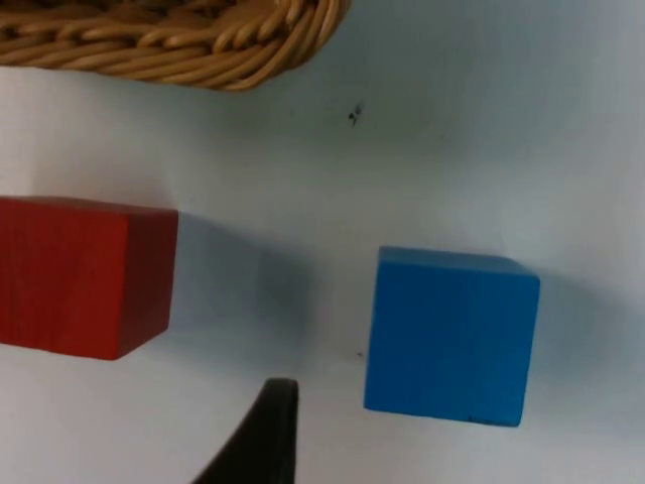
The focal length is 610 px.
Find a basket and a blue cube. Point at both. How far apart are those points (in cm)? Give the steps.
Basket: at (180, 45), depth ≈ 17.5 cm
Blue cube: at (452, 336), depth ≈ 19.2 cm
Gap in the image plane ≈ 11.7 cm
Depth gap = 19.2 - 17.5 = 1.7 cm
Distance = sqrt(gap in the image plane^2 + depth gap^2) = sqrt(11.7^2 + 1.7^2) = 11.8 cm
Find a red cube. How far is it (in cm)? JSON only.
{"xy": [86, 276], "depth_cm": 20.1}
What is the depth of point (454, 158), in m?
0.236
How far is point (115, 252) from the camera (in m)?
0.200
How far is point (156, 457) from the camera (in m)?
0.260
